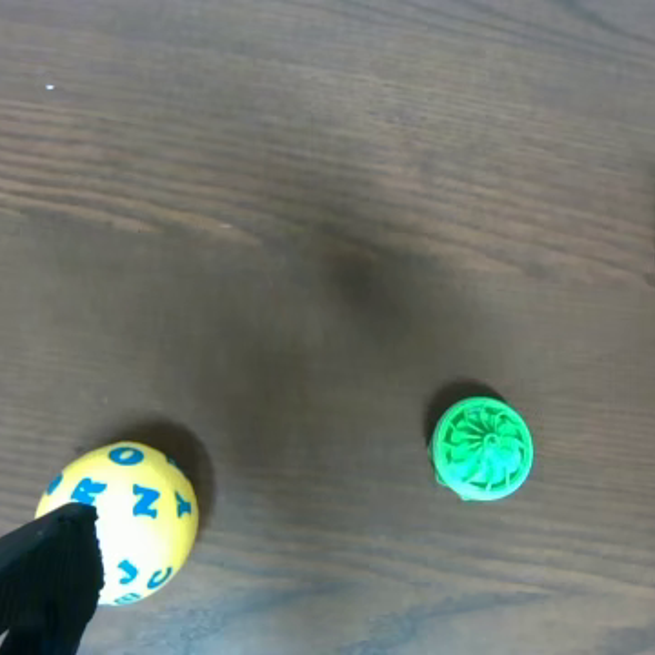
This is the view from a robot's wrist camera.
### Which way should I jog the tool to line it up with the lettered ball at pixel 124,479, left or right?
Left.

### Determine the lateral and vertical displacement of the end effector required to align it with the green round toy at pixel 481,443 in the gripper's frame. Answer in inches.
2.1 inches right, then 4.3 inches down.

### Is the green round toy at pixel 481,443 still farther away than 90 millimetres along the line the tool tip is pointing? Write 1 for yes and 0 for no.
1

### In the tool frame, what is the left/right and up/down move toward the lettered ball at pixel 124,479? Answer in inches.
4.0 inches left, then 3.5 inches down.

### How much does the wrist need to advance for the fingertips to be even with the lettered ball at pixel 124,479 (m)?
0.118 metres.

